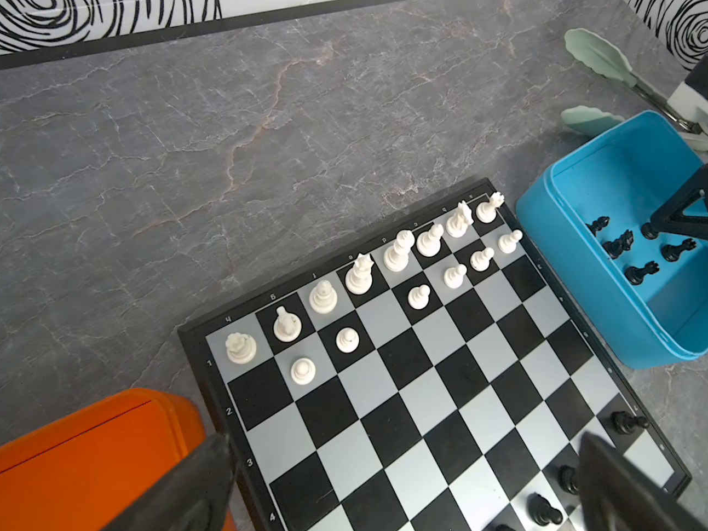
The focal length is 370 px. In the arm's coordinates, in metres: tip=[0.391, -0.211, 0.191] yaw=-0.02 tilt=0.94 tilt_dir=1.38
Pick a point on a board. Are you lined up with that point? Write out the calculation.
Board: pixel (393, 458)
Going straight down, the gripper lands at: (346, 443)
Offset right in the picture: about 0.031 m
Offset up in the picture: about -0.008 m
Picture right, in the arm's axes = (cos(yaw), sin(yaw)) = (cos(-0.02), sin(-0.02)) = (1.000, -0.020)
Picture up, in the arm's axes = (-sin(yaw), cos(yaw)) = (0.020, 1.000)
Move = offset right * picture right + offset up * picture up = 0.031 * (1.000, -0.020) + (-0.008) * (0.020, 1.000) = (0.031, -0.009) m
Goal = tip + move = (0.391, -0.211) + (0.031, -0.009) = (0.422, -0.220) m
Distance to move = sqrt(0.031^2 + (-0.009)^2) = 0.032 m
Lined up (within 0.02 m)? 0.032 >= 0.02, so no
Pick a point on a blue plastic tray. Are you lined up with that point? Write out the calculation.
Blue plastic tray: pixel (641, 152)
Going straight down, the gripper lands at: (346, 443)
Offset right in the picture: about 0.316 m
Offset up in the picture: about 0.269 m
Picture right, in the arm's axes = (cos(yaw), sin(yaw)) = (cos(-0.02), sin(-0.02)) = (1.000, -0.020)
Picture up, in the arm's axes = (-sin(yaw), cos(yaw)) = (0.020, 1.000)
Move = offset right * picture right + offset up * picture up = 0.316 * (1.000, -0.020) + 0.269 * (0.020, 1.000) = (0.321, 0.263) m
Goal = tip + move = (0.391, -0.211) + (0.321, 0.263) = (0.712, 0.052) m
Distance to move = sqrt(0.321^2 + 0.263^2) = 0.415 m
Lined up (within 0.02 m)? 0.415 >= 0.02, so no
